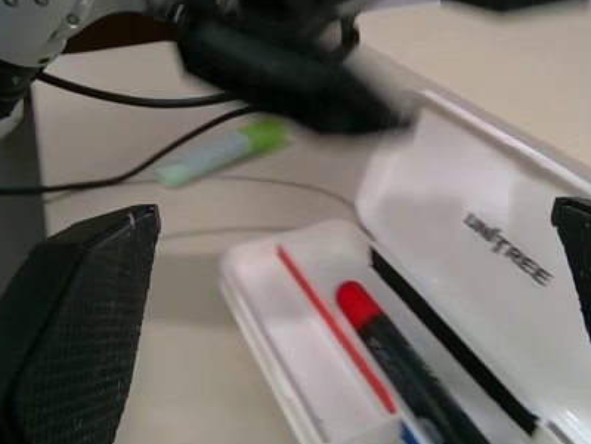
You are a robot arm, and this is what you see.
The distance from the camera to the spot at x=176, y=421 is 262 millimetres.
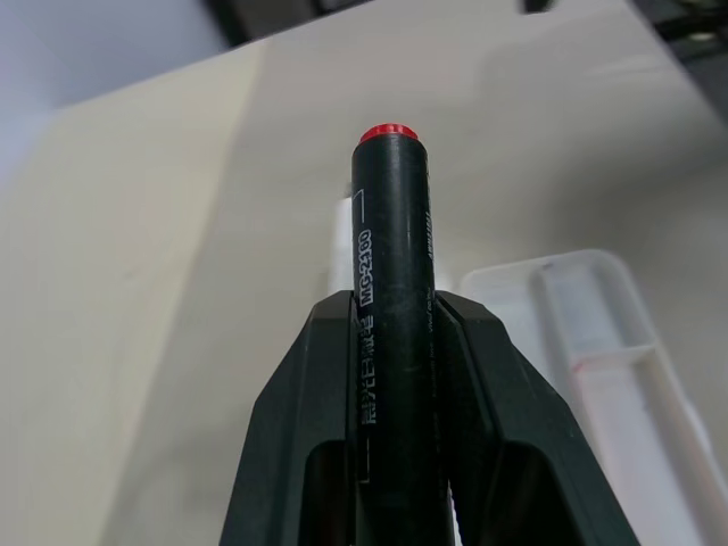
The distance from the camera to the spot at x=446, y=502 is 77 millimetres.
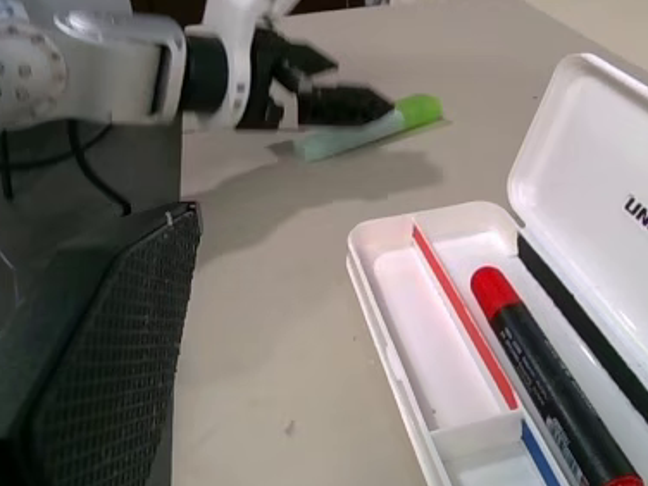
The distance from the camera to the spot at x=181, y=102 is 386 millimetres.
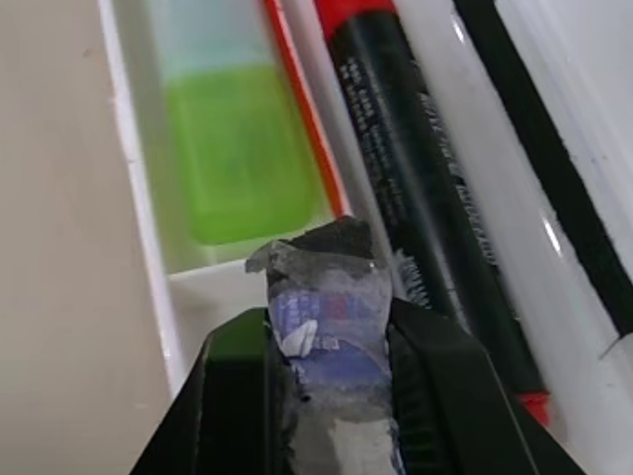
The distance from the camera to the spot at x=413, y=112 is 154 millimetres.
